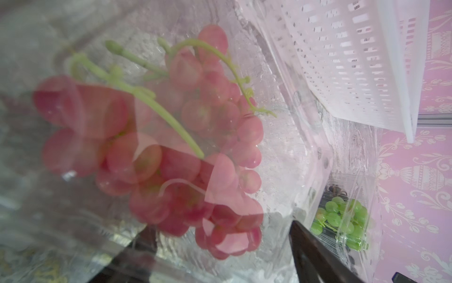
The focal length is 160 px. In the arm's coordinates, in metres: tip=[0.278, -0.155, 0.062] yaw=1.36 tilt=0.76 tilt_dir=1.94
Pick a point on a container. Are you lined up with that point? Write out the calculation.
Container: pixel (58, 213)
Spot straight below the gripper: (224, 229)
Gap right in the image ≈ -0.076 m
Gap up in the image ≈ 0.012 m
Image right, in the arm's axes = (cos(yaw), sin(yaw)) = (cos(1.36), sin(1.36)) = (0.209, 0.978)
Image up, in the arm's axes = (-sin(yaw), cos(yaw)) = (-0.978, 0.209)
Move = gap right × image right + gap up × image up = -0.076 × (0.209, 0.978) + 0.012 × (-0.978, 0.209) = (-0.028, -0.072) m
Goal = tip + move = (0.278, -0.155) + (-0.028, -0.072) = (0.250, -0.227) m
Length of the move = √((-0.028)² + (-0.072)²) = 0.077 m
Lined up (within 0.02 m)? 0.077 ≥ 0.02, so no
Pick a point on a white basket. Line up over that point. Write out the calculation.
White basket: pixel (363, 62)
Spot straight below the gripper: (224, 229)
Gap right in the image ≈ 0.118 m
Gap up in the image ≈ 0.107 m
Image right, in the arm's axes = (cos(yaw), sin(yaw)) = (cos(1.36), sin(1.36)) = (0.209, 0.978)
Image up, in the arm's axes = (-sin(yaw), cos(yaw)) = (-0.978, 0.209)
Move = gap right × image right + gap up × image up = 0.118 × (0.209, 0.978) + 0.107 × (-0.978, 0.209) = (-0.080, 0.138) m
Goal = tip + move = (0.278, -0.155) + (-0.080, 0.138) = (0.198, -0.017) m
Length of the move = √((-0.080)² + 0.138²) = 0.160 m
Lined up to begin with (within 0.02 m)? 0.160 ≥ 0.02, so no
